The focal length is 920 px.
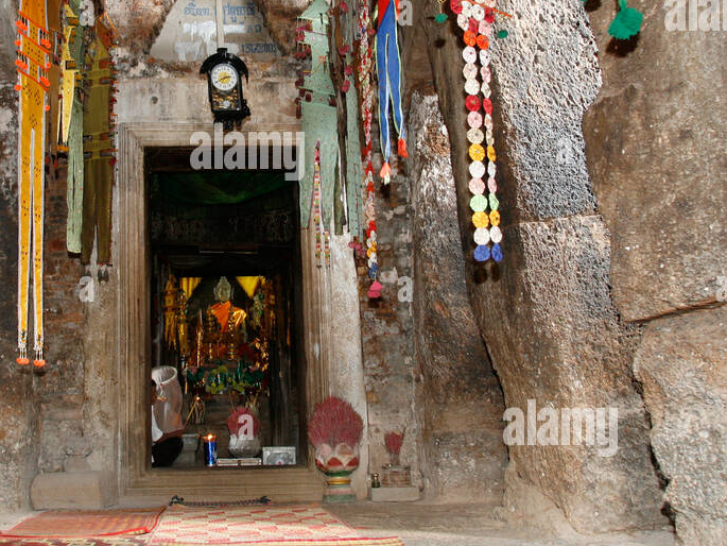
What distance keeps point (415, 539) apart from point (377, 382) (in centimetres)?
362

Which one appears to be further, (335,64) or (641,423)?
(335,64)

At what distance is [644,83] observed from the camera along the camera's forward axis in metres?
3.10

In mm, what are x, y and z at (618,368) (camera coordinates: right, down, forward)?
(1129, 418, 4364)

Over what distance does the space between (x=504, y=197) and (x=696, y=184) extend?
202cm

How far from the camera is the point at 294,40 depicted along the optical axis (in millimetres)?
8523

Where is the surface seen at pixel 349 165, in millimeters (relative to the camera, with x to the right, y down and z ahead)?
(-111, -825, 7023)

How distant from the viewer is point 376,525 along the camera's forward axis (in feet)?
17.8

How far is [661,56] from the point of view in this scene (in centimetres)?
299

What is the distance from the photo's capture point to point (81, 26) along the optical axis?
701 cm

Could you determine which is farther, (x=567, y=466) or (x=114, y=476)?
(x=114, y=476)

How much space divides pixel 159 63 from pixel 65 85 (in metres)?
1.93

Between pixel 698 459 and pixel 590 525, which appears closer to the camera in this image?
pixel 698 459

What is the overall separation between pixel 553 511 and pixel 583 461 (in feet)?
1.20

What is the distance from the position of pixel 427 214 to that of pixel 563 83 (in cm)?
292

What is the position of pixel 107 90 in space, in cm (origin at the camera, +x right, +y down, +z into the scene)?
(-224, -159, 778)

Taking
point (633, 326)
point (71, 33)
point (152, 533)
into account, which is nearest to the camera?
point (633, 326)

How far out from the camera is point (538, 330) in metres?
4.70

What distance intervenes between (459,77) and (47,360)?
4389 mm

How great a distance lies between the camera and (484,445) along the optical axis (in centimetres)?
703

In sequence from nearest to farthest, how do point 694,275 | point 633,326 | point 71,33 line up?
1. point 694,275
2. point 633,326
3. point 71,33

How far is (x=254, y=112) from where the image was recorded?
27.7ft

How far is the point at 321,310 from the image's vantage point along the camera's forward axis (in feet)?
27.5
